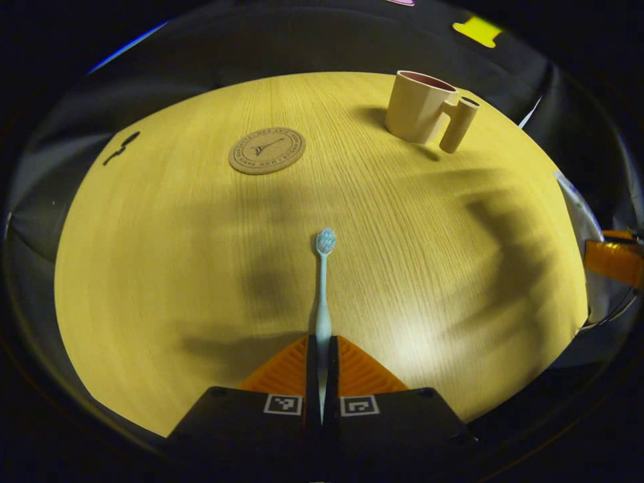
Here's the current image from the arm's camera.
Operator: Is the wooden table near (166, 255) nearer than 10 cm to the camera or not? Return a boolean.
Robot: False
